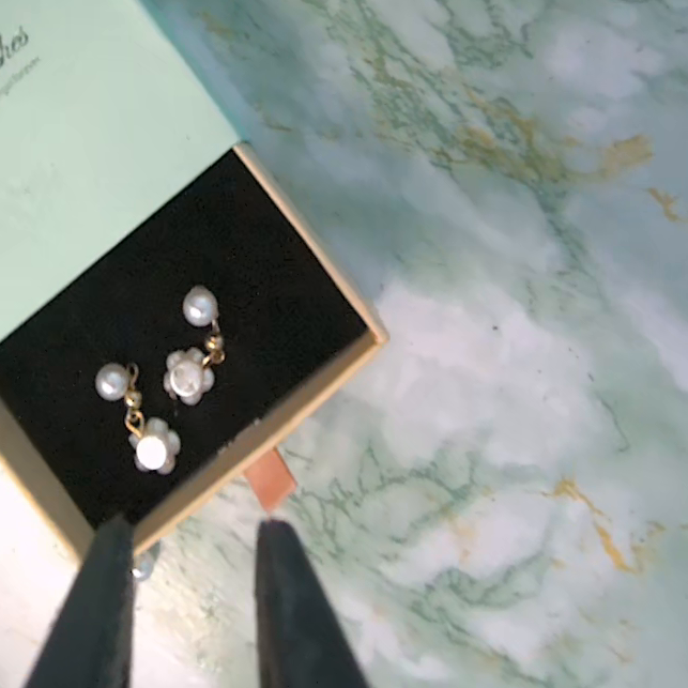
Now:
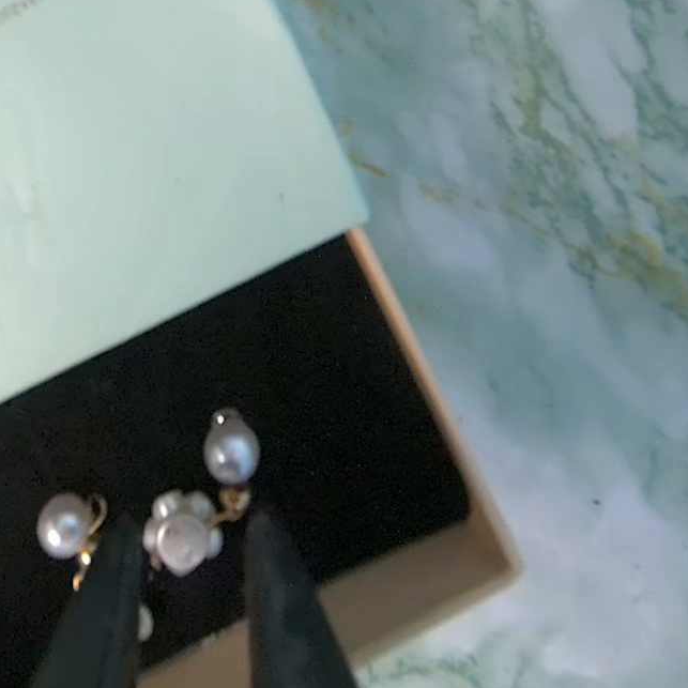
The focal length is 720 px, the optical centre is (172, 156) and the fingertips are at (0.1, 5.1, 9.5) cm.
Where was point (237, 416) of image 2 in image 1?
[202, 288]
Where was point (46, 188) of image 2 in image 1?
[59, 165]
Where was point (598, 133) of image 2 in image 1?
[428, 69]
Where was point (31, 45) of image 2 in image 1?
[38, 88]
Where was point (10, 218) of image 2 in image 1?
[42, 186]
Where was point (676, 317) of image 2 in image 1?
[517, 182]
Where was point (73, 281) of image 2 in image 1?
[81, 214]
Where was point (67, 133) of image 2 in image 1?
[65, 131]
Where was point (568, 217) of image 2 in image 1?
[422, 130]
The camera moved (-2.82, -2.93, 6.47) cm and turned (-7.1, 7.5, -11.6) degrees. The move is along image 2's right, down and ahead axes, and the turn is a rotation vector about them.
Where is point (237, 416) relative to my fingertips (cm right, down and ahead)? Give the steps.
Match in image 1: (202, 288)
Lens distortion: small
With the camera's turn undone = (202, 288) rotated by (7.1, -7.5, 11.6) degrees = (90, 192)
Parallax in y = 192 − 416 = -224 px
Pixels from centre = 192 − 156 = 36 px
Depth = (focal length × move down − pixels from centre × move ahead) ÷ parallax = (720 × (-2.93) − 36 × 6.47) ÷ (-224) = (-2109.6 − 232.92) ÷ (-224) = -2342.52 ÷ (-224) = 10.5 cm
Right of the camera ≈ 0.9 cm
Down from the camera ≈ 3.5 cm
From the fingertips = (right, down, depth) − fingertips = (0.9, 3.5, 10.5) − (0.1, 5.1, 9.5) = (0.8, -1.6, 1.0) cm
Between the fingers? maybe
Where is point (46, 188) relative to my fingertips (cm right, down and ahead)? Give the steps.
Match in image 1: (59, 165)
Lens distortion: small
With the camera's turn undone = (59, 165) rotated by (7.1, -7.5, 11.6) degrees = (-31, 41)
Parallax in y = 41 − 188 = -147 px
Pixels from centre = 41 − 156 = -115 px
Depth = (focal length × move down − pixels from centre × move ahead) ÷ parallax = (720 × (-2.93) − (-115) × 6.47) ÷ (-147) = (-2109.6 − (-744.05)) ÷ (-147) = -1365.55 ÷ (-147) = 9.3 cm
Right of the camera = (x − centre x) × depth ÷ focal length = (46 − 172) × 9.3 ÷ 720 = -1.6 cm
Down from the camera = (y − centre y) × depth ÷ focal length = (188 − 156) × 9.3 ÷ 720 = 0.4 cm
From the fingertips = (right, down, depth) − fingertips = (-1.6, 0.4, 9.3) − (0.1, 5.1, 9.5) = (-1.7, -4.7, -0.2) cm
Between the fingers? no
